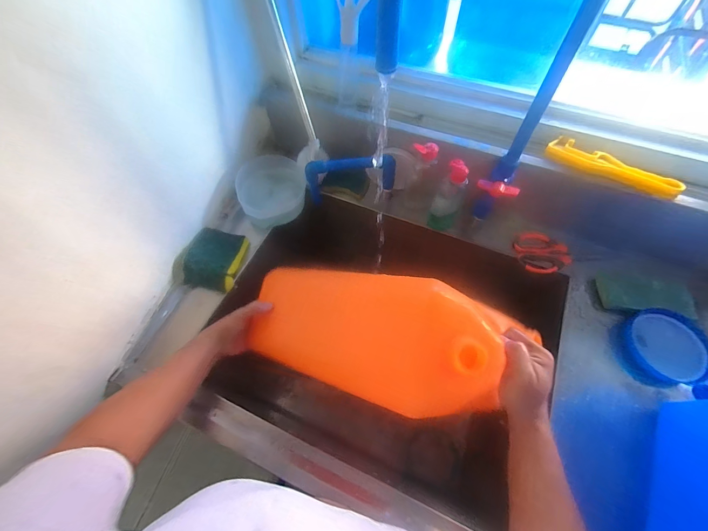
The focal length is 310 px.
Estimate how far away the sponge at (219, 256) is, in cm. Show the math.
Opposite edges: (183, 253), (242, 267)
True span ≈ 11.9 cm
Span in pixels = √((242 − 183)² + (267 − 253)²) = 61 px
Distance = focal length × true span ÷ span in pixels = 310 × 11.9 ÷ 61 = 60.5 cm
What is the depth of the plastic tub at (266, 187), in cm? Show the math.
Opposite edges: (269, 154), (269, 229)
True span ≈ 16.5 cm
Span in pixels = 229 − 154 = 75 px
Distance = focal length × true span ÷ span in pixels = 310 × 16.5 ÷ 75 = 68.2 cm
